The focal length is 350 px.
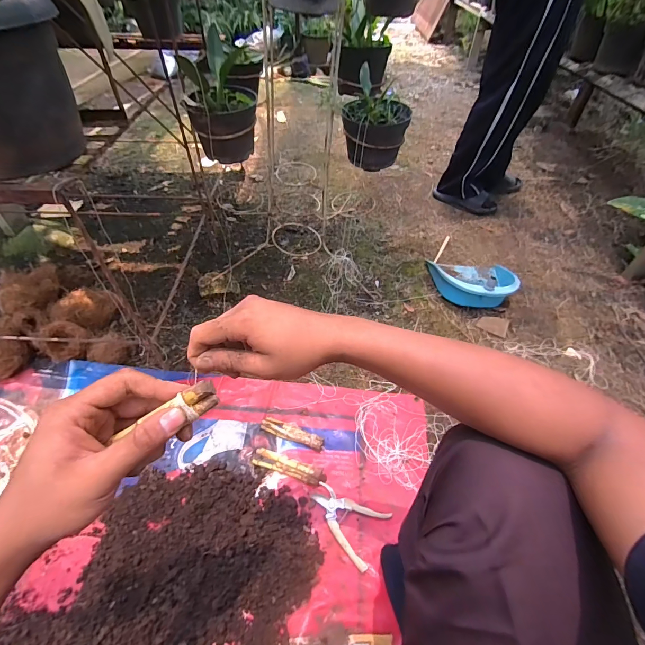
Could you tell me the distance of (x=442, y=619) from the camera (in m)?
0.30

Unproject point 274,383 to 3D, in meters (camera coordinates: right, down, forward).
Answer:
(-0.122, 0.154, 0.876)

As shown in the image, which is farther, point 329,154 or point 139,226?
point 329,154

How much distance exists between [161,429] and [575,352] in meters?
1.10

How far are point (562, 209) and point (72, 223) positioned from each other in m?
1.95

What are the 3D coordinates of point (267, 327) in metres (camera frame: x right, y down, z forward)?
(-0.048, 0.004, 0.300)

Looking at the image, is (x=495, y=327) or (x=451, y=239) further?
(x=451, y=239)

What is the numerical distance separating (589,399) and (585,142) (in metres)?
2.58

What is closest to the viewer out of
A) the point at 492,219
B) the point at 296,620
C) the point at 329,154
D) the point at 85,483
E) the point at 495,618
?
the point at 85,483

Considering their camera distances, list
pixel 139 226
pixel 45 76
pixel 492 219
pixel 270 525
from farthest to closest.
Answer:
pixel 492 219 → pixel 139 226 → pixel 270 525 → pixel 45 76

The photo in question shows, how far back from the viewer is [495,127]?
1246mm

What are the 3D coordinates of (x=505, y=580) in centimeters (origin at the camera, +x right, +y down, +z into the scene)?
(14.4, 20.3, 27.4)

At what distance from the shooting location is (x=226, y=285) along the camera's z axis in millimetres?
1036

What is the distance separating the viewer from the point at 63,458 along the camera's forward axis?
0.22 m

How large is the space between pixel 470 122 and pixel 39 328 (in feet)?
5.07

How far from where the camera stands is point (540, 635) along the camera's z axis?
26.6cm

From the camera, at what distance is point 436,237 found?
131.7 cm

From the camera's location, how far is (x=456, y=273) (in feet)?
3.91

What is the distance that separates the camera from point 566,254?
1.30 metres

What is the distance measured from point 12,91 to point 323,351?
49.6 centimetres

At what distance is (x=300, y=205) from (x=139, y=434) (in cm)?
130.0

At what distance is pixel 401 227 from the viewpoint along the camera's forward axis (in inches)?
53.02

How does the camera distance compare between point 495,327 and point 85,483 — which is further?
point 495,327
